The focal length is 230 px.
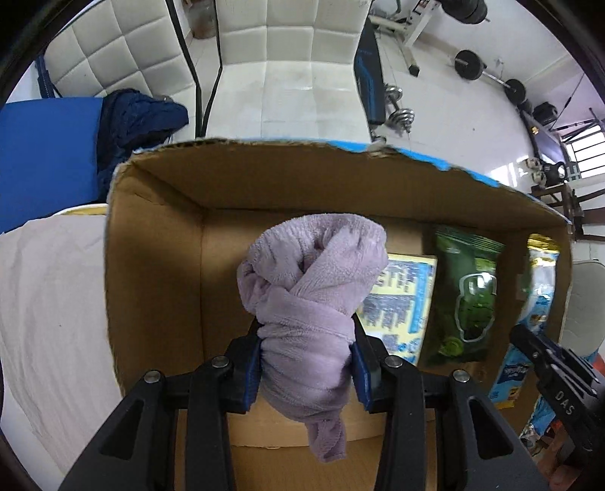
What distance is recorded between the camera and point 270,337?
89mm

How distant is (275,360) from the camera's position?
0.084 metres

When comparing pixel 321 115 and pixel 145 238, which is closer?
pixel 145 238

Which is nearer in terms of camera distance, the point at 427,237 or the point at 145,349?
the point at 145,349

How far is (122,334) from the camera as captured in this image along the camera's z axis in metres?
0.073

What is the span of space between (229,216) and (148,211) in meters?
0.079

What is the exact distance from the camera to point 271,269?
0.099m

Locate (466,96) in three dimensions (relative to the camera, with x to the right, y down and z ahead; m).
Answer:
(1.144, -1.132, 1.033)

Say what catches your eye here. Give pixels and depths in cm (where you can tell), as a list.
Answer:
- dark blue garment [140,117]: 36.9 cm
- blue mat [42,151]
- pack [397,302]: 13.9 cm
- lilac fleece cloth [310,291]: 9.3 cm
- open cardboard box [151,264]: 9.9 cm
- bag [465,298]: 14.7 cm

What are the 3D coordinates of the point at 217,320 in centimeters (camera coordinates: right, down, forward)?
(-6.8, 5.1, 16.8)

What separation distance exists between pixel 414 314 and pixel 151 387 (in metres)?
0.151

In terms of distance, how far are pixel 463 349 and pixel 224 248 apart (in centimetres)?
21.2

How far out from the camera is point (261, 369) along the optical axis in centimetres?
8.7

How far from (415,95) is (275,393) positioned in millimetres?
1453

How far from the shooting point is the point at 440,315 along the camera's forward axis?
0.518 ft

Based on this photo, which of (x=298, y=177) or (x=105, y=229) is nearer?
(x=105, y=229)

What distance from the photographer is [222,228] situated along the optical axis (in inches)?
6.65

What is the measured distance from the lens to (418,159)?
0.234 feet
